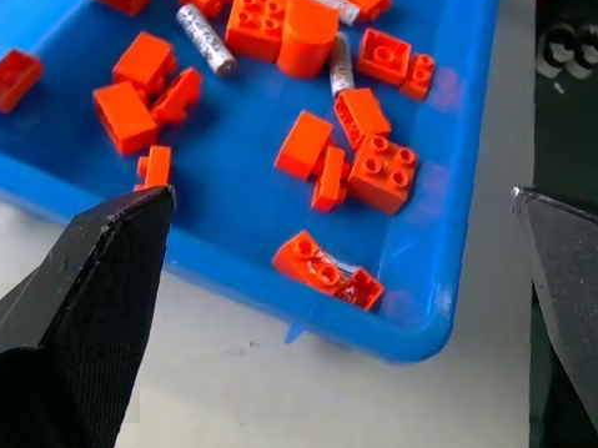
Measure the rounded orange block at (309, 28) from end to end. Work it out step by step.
Real size ~ 4.3 cm
Edge pixels: (301, 77), (315, 1)
Size in pixels = sqrt((315 - 301)**2 + (77 - 1)**2) = 77 px
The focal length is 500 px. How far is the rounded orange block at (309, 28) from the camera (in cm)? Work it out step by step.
Depth = focal length * real size / size in pixels = 500 * 4.3 / 77 = 27.9 cm
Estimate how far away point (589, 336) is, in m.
0.075
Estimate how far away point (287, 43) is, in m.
0.269
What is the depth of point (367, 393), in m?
0.207
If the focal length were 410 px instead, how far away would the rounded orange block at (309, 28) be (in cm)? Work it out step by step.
Depth = focal length * real size / size in pixels = 410 * 4.3 / 77 = 22.9 cm
